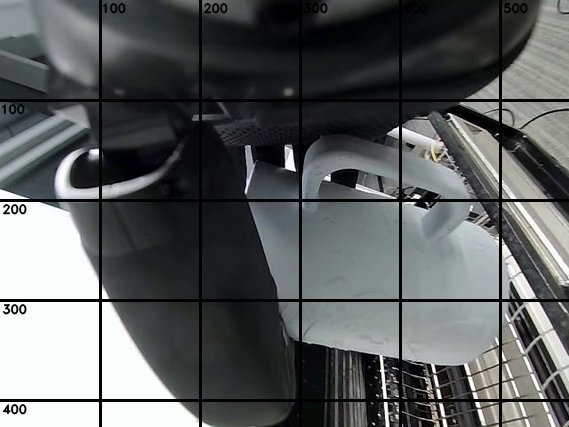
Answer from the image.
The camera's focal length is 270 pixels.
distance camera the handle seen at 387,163 Around 7.3 centimetres.
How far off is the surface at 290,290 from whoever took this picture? Around 8.2 centimetres.
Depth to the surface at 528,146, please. Around 45.6 centimetres.
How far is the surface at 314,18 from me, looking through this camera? Around 3.9 centimetres.
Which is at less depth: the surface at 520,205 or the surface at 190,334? The surface at 190,334.
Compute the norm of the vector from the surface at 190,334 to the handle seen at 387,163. Around 6.5 centimetres.
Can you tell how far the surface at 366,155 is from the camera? Around 7.3 centimetres.
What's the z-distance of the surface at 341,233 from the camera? Around 9.3 centimetres.
